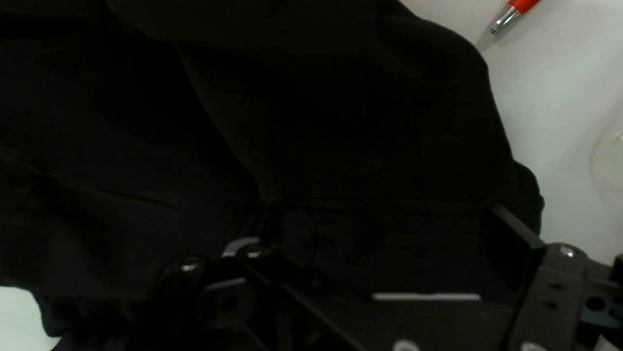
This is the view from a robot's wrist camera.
Query: Give the depth of the spot at <589, 27> relative to the camera.
Result: 8.0 inches
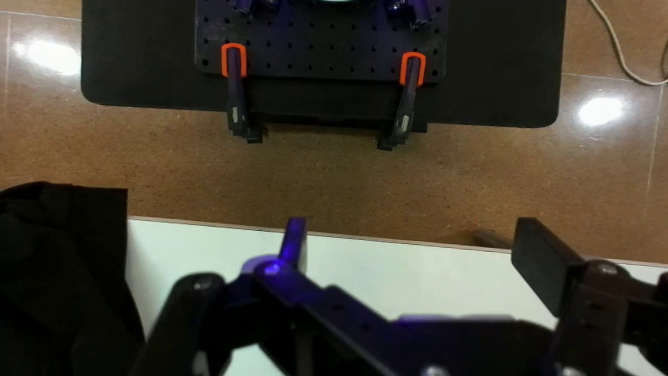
Query: Give the depth of the spot at <85, 77> relative to the camera.
Result: 20.4 inches
